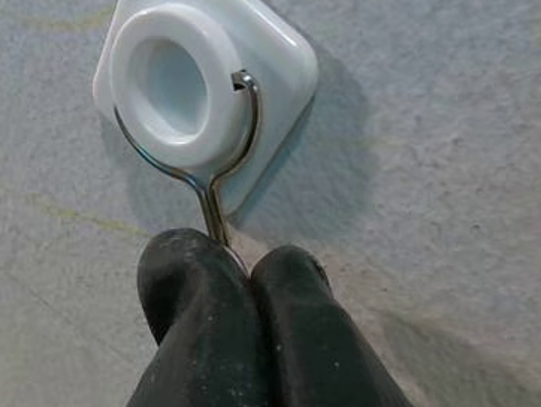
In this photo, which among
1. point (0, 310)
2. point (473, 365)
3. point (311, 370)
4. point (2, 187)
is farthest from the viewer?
point (0, 310)

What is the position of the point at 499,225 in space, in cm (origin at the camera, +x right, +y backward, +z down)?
(3.7, -10.0, 0.4)

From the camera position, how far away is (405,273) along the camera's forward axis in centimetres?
11.3

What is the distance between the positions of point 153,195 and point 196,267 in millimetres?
46

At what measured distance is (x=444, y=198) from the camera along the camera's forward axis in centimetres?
10.4

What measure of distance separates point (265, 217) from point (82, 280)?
0.070 meters

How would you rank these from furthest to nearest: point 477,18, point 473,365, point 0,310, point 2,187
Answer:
point 0,310 > point 2,187 > point 473,365 > point 477,18

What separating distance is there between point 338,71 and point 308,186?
0.073 feet

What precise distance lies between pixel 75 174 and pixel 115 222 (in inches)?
0.64

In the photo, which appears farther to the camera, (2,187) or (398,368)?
(2,187)

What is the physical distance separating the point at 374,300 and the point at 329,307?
30mm

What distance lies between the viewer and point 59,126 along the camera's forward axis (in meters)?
0.149

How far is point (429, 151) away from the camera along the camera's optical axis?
102 millimetres

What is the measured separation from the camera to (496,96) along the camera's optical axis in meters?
0.093

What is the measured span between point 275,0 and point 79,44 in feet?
0.170

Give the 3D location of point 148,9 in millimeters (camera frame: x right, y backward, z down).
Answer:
(-22, -112, -35)

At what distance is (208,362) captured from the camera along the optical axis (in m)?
0.065

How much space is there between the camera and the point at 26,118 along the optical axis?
155 millimetres

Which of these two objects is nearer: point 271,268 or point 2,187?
point 271,268

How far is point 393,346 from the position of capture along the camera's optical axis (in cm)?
12.0

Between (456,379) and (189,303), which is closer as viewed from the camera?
(189,303)

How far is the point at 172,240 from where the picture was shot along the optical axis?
113mm

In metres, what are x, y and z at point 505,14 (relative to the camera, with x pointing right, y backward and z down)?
(0.032, -0.089, -0.026)
